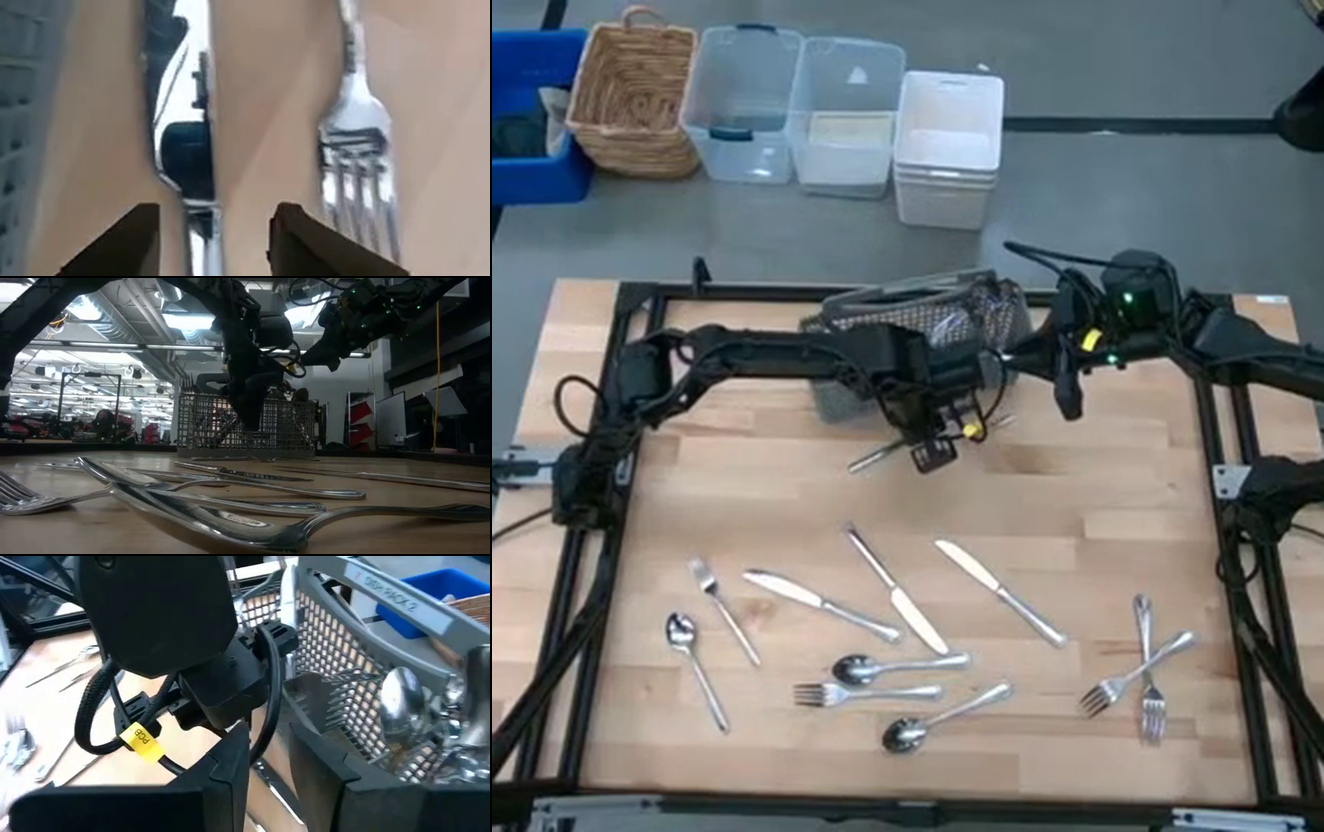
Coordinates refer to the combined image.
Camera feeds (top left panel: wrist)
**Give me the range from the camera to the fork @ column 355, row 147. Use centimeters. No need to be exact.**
around 17 cm

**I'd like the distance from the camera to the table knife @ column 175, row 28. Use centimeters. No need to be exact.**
around 16 cm

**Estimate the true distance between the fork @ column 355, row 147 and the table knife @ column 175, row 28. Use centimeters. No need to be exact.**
around 6 cm

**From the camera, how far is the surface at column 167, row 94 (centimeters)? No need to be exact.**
around 16 cm

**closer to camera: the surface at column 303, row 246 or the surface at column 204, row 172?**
the surface at column 303, row 246

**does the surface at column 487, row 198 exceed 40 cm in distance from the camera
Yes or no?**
no

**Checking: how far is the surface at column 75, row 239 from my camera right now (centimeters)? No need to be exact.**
around 16 cm

